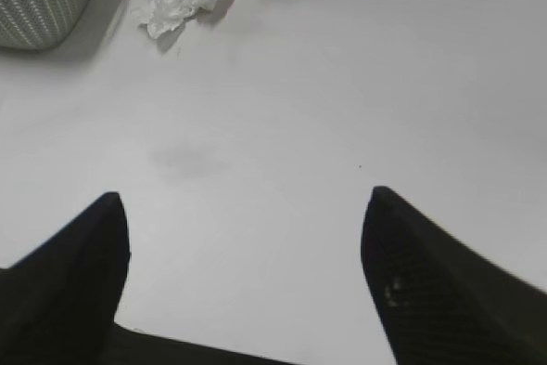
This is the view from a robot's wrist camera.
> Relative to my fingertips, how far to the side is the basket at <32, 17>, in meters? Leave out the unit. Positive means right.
-0.173
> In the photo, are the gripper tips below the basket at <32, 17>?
yes
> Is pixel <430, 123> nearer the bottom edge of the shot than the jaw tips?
no
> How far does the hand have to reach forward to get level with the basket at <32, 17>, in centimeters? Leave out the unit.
29.1
